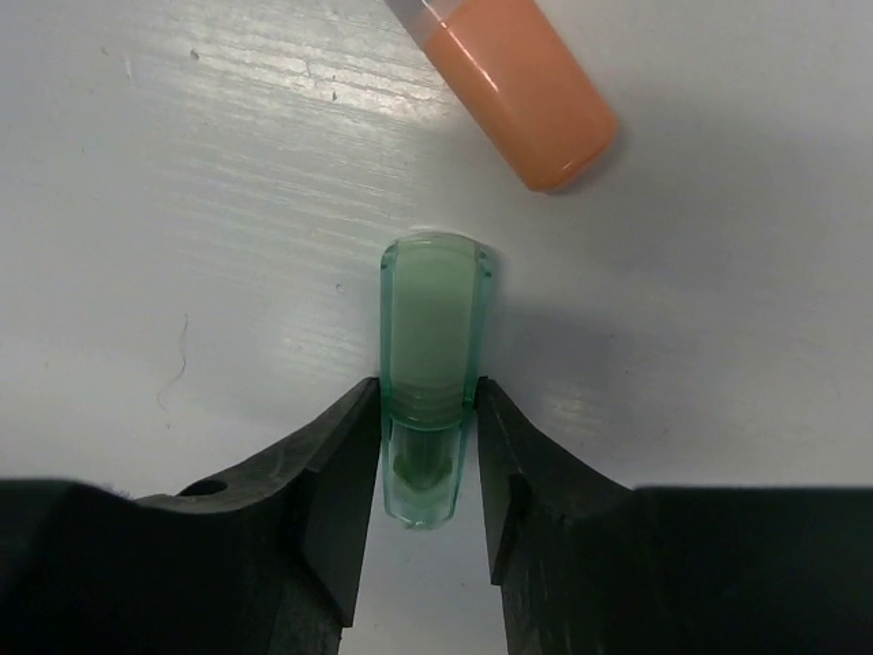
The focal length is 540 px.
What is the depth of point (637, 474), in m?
0.152
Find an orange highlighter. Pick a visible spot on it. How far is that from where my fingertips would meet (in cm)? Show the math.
Where the fingertips would meet: pixel (427, 392), depth ≈ 14.9 cm
Orange highlighter: pixel (505, 75), depth ≈ 10.7 cm
Ahead = object depth - fingertip depth = 10.7 - 14.9 = -4.2 cm
Right of the fingertips ≈ 1.7 cm
Down from the fingertips ≈ -6.9 cm
Total distance = sqrt(ahead^2 + right^2 + down^2) = sqrt((-4.2)^2 + 1.7^2 + (-6.9)^2) = 8.3 cm
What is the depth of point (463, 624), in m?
0.173
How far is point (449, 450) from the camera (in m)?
0.142
